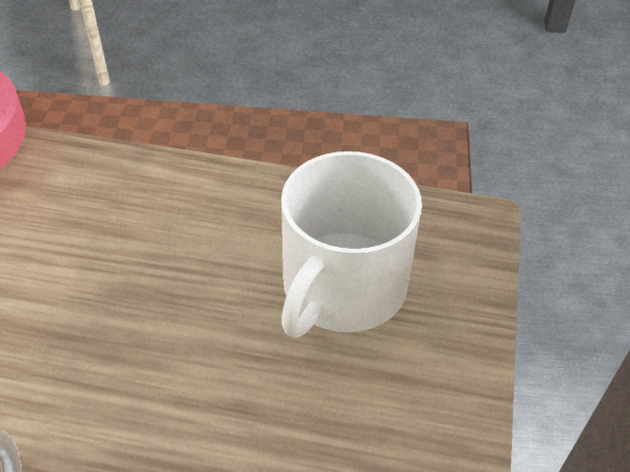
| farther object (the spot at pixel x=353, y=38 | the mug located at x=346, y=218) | The spot at pixel x=353, y=38 |
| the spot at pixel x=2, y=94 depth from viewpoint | 609mm |
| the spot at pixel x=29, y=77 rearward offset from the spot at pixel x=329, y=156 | 1607mm |
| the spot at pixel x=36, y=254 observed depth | 550mm |
